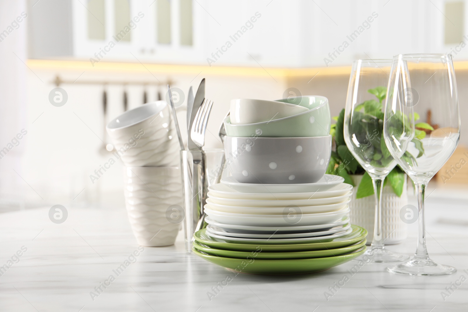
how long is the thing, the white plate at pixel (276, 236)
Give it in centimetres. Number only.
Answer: 17.0
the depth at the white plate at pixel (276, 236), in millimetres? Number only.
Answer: 862
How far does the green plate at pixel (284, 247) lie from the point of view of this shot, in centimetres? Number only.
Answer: 85.3
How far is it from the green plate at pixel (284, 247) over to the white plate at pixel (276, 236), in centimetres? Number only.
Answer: 1.7
